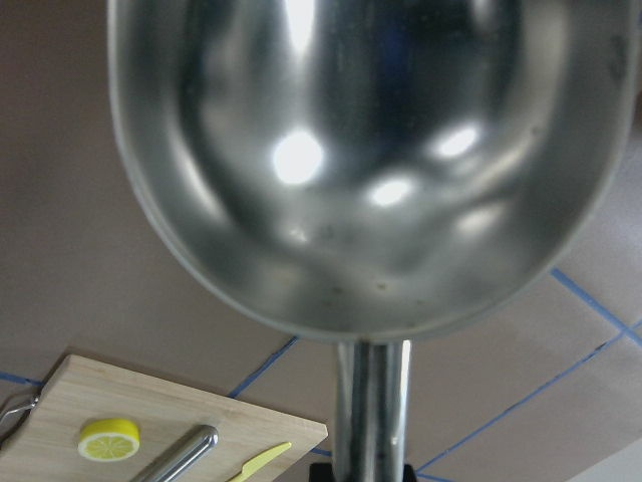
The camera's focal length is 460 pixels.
Query: Which one is closer up, point [47, 84] or point [186, 309]?
Result: point [47, 84]
Query: How far apart, point to point, are point [308, 351] and point [47, 84]?
Result: about 13.7 inches
Query: I'd like to know the distance between point [186, 309] and point [503, 29].
Result: about 14.7 inches
Query: How far away from the viewer does point [503, 420] sit?
Result: about 28.0 inches
Query: What's the range from the camera to point [78, 128]?
Result: about 12.1 inches
Query: What's the as-the-crow-flies distance from point [503, 420] to point [78, 128]?
Result: about 27.2 inches
Query: depth of point [308, 351]
Result: about 20.0 inches
